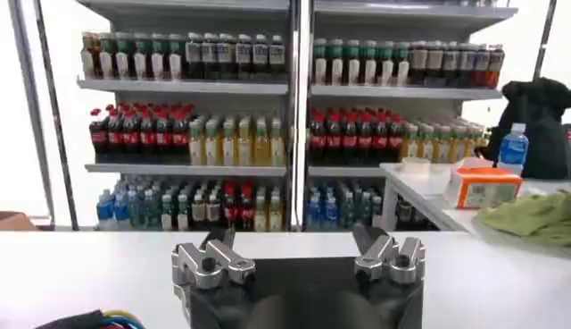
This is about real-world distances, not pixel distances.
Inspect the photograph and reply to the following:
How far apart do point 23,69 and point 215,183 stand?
1385mm

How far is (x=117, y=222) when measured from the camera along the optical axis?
1.359 meters

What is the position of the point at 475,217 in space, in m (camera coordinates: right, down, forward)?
(0.452, 0.115, 0.709)

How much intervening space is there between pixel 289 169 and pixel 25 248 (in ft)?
2.885

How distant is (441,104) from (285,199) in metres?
1.040

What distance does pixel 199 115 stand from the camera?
5.080 ft

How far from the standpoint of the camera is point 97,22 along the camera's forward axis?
1.711 m

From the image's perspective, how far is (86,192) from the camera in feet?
6.481

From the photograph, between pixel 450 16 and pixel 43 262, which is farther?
pixel 450 16

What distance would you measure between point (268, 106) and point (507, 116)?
1.078m

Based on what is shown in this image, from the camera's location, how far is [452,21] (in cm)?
138.0

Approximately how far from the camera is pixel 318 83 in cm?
129.8

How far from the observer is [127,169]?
1.283 meters

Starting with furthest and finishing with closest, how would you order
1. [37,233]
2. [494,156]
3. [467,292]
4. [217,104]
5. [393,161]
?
[217,104]
[393,161]
[494,156]
[37,233]
[467,292]

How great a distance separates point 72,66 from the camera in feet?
5.814

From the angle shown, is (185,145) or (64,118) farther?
(64,118)

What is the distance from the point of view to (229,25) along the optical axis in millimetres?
1481

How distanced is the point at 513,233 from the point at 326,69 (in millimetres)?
944

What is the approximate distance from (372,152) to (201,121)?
79.4 cm

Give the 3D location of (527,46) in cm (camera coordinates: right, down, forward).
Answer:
(139.6, -71.8, 170.9)

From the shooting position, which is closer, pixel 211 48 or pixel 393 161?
pixel 211 48

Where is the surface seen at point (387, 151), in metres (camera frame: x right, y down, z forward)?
(0.453, -0.085, 1.357)

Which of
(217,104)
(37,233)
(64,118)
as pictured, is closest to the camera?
(37,233)
